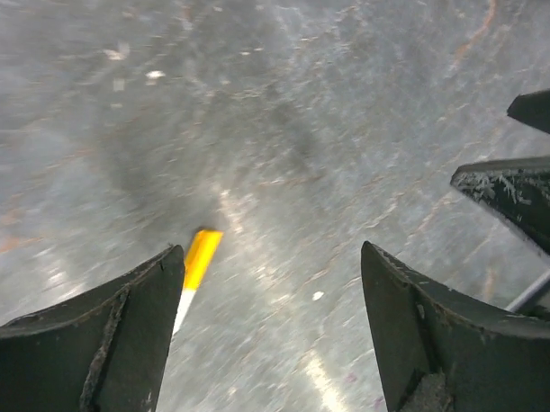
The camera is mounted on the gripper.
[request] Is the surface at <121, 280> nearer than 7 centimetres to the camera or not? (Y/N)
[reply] N.
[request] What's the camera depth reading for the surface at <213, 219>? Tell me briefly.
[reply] Approximately 25 centimetres.
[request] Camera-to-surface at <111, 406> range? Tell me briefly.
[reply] Maybe 8 centimetres.
